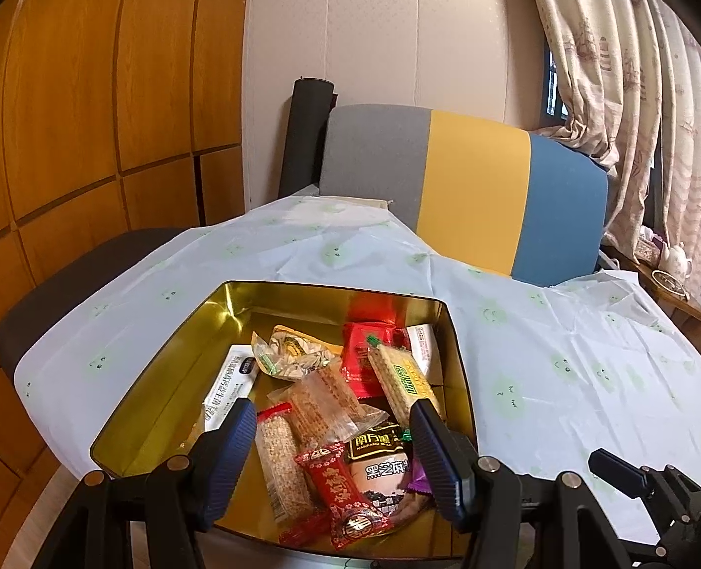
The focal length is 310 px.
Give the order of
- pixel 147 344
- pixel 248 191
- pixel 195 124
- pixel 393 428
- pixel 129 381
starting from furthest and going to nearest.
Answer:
pixel 248 191 → pixel 195 124 → pixel 147 344 → pixel 129 381 → pixel 393 428

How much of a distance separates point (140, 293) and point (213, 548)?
413 mm

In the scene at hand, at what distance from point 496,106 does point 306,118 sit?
2.629 feet

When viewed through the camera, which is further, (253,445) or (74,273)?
(74,273)

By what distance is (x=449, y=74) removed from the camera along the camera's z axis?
1.026 meters

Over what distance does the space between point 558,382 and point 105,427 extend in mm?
473

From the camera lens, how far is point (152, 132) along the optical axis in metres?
0.772

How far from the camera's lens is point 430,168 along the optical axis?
0.983 metres

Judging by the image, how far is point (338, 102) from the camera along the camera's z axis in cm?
118.7

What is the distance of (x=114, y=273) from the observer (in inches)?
18.79

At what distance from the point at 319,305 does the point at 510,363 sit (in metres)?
0.249

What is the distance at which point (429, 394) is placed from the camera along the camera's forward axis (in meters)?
0.249

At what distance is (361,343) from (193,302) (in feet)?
0.851

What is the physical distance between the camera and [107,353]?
0.291 meters

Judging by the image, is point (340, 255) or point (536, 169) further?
point (536, 169)

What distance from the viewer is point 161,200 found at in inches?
35.56

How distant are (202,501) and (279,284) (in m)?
0.314

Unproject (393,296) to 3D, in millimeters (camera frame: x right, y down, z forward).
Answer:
(49, 14, 348)

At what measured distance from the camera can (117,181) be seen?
68.1 centimetres

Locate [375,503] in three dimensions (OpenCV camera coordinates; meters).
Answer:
(0.018, 0.140, 0.159)

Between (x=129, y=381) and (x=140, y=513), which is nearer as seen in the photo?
(x=140, y=513)

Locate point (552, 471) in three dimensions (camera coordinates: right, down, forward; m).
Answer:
(0.195, 0.165, 0.199)

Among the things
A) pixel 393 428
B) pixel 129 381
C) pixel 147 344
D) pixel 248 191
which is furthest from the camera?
pixel 248 191
